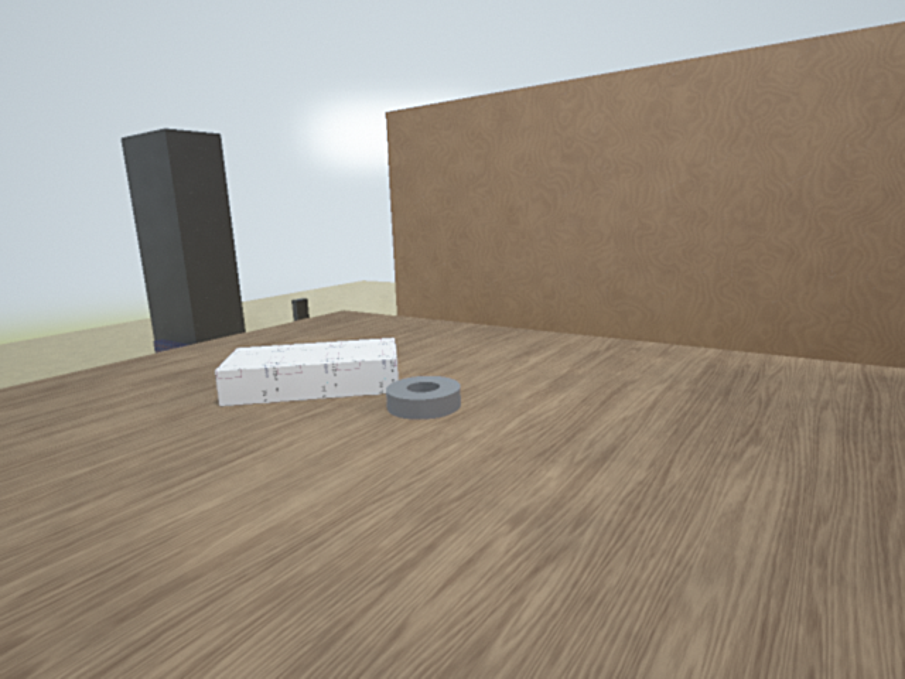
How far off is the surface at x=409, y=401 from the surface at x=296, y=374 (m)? 0.13
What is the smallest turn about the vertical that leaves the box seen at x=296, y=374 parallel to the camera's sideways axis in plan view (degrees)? 8
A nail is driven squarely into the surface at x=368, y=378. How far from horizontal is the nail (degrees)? 0
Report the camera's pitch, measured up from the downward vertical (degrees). 77
